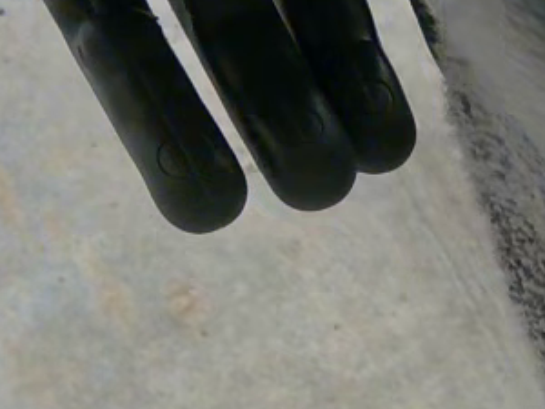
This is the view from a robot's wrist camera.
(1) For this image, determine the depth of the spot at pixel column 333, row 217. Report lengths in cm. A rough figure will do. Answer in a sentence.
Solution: The estimated depth of the spot at pixel column 333, row 217 from the camera is 69 centimeters.
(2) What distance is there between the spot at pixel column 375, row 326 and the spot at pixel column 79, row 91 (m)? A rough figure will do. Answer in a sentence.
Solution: Going straight from the spot at pixel column 375, row 326 to the spot at pixel column 79, row 91 covers 0.36 meters.
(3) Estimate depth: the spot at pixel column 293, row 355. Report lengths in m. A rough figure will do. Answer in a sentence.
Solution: The spot at pixel column 293, row 355 is at a depth of 0.67 meters.
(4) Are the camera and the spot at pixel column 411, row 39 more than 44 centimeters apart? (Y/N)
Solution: Y
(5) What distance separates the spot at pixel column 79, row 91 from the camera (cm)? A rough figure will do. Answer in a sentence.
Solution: The depth of the spot at pixel column 79, row 91 is 73 centimeters.
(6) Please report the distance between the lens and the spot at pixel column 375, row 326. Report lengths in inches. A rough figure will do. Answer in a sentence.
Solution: Relative to the camera, the spot at pixel column 375, row 326 sits at a depth of 27 inches.
